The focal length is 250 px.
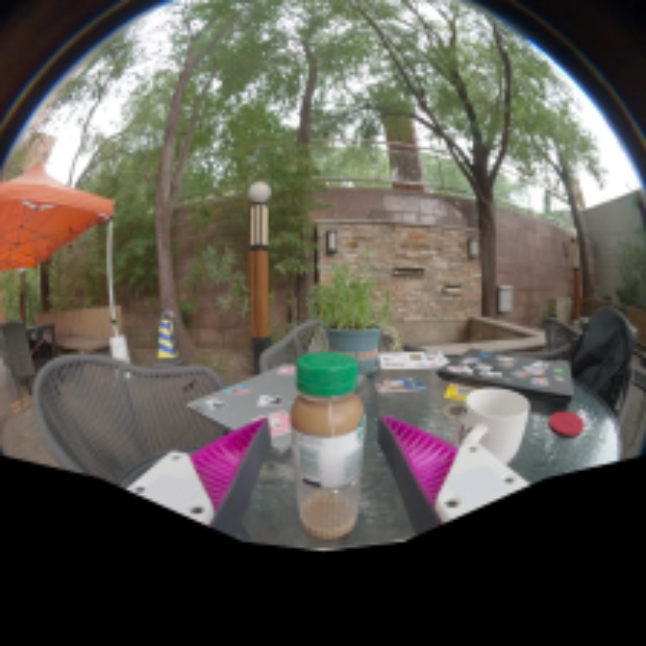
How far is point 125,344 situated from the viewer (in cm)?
226.5

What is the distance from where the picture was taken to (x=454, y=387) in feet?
1.603

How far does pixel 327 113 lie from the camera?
10.462ft

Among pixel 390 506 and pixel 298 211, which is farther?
pixel 298 211

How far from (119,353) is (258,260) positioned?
198.3 cm

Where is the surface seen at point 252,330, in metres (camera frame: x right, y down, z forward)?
(-0.779, 0.092, 2.701)

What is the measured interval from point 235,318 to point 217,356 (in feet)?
2.059

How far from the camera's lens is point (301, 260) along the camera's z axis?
3.083 meters

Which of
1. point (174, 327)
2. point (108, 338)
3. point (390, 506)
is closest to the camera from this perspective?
point (390, 506)

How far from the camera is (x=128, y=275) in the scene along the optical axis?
8.723ft

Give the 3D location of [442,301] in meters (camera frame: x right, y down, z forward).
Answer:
(1.866, -0.320, 3.632)

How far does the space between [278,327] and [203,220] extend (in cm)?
182.4

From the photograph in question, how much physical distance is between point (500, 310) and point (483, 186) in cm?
221.4

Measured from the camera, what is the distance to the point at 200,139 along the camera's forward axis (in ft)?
8.831

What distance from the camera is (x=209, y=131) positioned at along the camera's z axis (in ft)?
8.786

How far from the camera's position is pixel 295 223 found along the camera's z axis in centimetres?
282.9

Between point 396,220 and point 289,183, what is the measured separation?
174.2 centimetres

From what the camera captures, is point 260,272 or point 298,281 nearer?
point 260,272

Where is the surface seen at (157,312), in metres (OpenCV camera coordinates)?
(-2.407, -0.130, 3.083)

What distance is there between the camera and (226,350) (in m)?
3.366

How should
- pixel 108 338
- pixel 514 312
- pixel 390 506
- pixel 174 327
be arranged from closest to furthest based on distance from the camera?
pixel 390 506 < pixel 108 338 < pixel 174 327 < pixel 514 312

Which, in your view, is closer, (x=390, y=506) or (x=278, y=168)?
(x=390, y=506)

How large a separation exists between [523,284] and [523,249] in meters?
0.703
